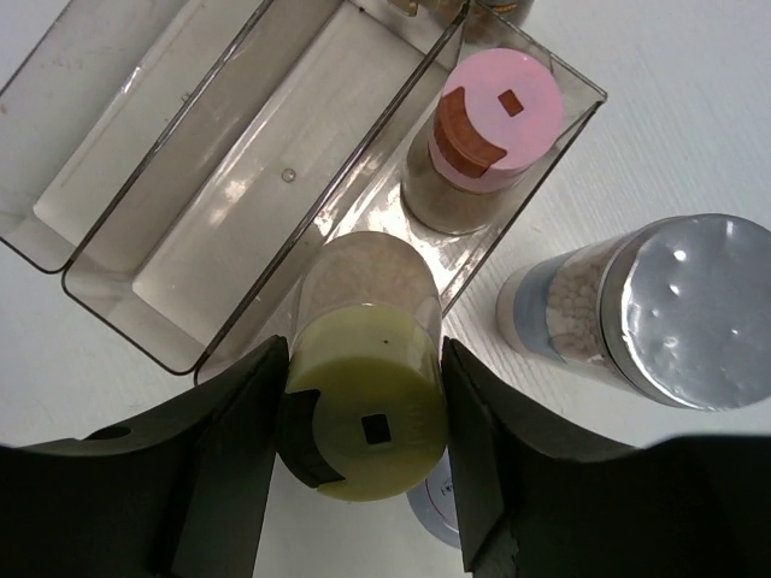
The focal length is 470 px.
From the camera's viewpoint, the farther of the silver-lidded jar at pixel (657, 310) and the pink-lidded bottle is the pink-lidded bottle.
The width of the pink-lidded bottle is 0.04 m.
